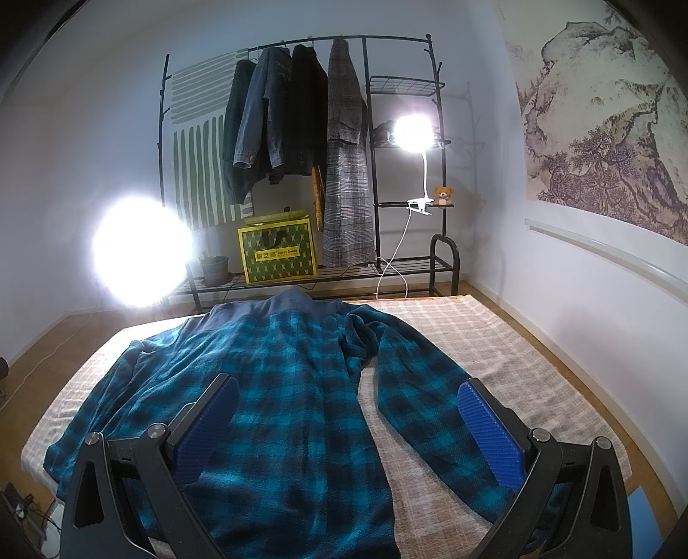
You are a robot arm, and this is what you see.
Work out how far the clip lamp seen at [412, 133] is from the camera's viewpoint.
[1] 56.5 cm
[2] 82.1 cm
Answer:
[2] 82.1 cm
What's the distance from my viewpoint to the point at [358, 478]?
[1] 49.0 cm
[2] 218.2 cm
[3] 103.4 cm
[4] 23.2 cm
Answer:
[4] 23.2 cm
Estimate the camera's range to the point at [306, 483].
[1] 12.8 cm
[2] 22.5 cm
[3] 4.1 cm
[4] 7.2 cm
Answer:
[2] 22.5 cm
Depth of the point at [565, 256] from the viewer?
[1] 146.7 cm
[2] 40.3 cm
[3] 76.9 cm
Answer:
[3] 76.9 cm
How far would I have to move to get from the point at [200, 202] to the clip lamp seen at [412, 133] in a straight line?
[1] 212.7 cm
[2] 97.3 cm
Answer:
[2] 97.3 cm
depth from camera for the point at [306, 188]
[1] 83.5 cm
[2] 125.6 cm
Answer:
[2] 125.6 cm
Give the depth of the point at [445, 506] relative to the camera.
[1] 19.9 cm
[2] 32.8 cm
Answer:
[1] 19.9 cm
